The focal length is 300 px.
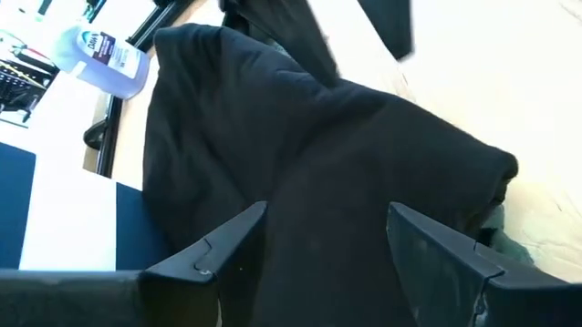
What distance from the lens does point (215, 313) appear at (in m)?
0.06

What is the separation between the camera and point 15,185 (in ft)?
0.71

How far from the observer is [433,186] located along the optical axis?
6.37 inches

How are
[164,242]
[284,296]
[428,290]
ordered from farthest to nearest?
[164,242]
[284,296]
[428,290]

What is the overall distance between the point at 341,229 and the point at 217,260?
14.1 centimetres

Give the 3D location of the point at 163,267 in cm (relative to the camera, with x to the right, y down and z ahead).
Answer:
(-2.7, 2.2, 6.1)

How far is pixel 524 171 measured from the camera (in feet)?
0.53

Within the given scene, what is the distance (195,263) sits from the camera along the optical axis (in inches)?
2.47

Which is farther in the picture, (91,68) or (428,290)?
(91,68)

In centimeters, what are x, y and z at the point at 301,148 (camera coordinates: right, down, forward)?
(0.8, -1.2, 22.7)

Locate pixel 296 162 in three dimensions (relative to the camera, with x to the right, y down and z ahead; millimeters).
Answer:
(5, -1, 228)

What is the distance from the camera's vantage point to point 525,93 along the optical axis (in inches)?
6.89

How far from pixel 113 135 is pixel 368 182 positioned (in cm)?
57.2

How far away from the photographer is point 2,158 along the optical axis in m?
0.22

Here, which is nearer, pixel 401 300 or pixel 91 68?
pixel 401 300

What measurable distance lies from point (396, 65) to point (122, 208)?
0.28m

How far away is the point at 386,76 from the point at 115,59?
0.52 meters

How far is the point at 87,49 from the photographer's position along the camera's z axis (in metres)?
0.51

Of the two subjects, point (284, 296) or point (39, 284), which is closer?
point (39, 284)

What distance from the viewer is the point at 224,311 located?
0.212ft

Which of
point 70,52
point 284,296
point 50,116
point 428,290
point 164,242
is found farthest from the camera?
point 50,116

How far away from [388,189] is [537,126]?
9.1 centimetres

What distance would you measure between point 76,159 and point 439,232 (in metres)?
0.77
